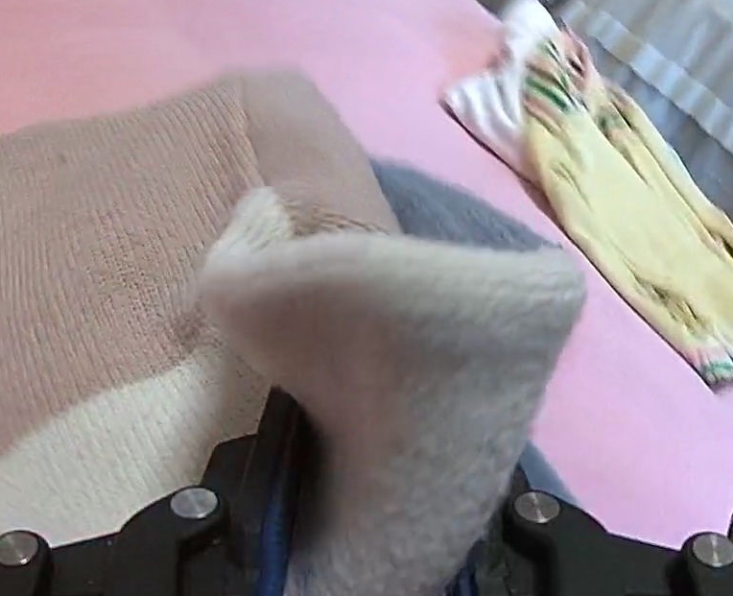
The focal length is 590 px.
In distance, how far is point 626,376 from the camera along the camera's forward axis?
14.81 inches

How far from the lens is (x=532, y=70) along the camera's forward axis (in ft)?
1.778

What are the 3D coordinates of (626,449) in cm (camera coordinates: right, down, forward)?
(15.7, 9.5, 32.8)

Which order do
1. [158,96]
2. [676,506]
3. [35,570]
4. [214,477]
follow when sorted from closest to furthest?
[35,570] → [214,477] → [676,506] → [158,96]

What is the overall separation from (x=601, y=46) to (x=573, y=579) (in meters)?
1.397

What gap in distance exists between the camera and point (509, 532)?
8.0 centimetres

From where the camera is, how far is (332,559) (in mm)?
83

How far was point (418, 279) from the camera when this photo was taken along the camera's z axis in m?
0.073

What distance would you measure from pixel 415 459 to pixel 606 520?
0.263 metres

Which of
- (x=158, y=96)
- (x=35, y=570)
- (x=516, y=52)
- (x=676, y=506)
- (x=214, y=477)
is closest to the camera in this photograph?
(x=35, y=570)

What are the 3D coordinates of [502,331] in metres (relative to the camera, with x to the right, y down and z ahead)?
(0.017, 0.004, 0.073)

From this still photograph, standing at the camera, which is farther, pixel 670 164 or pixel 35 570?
pixel 670 164

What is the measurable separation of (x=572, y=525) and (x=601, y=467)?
0.267 metres

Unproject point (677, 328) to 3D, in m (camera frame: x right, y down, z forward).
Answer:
(0.244, 0.028, 0.419)

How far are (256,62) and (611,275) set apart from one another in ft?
1.216

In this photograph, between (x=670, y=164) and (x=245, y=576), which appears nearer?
(x=245, y=576)

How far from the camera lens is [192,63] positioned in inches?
18.81

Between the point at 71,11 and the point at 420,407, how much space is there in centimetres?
59.0

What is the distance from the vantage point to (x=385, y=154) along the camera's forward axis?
0.468 metres

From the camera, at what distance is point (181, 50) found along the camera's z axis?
490mm

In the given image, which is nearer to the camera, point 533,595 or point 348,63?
point 533,595

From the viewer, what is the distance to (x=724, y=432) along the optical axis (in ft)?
1.219

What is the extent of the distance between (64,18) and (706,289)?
65.5 cm
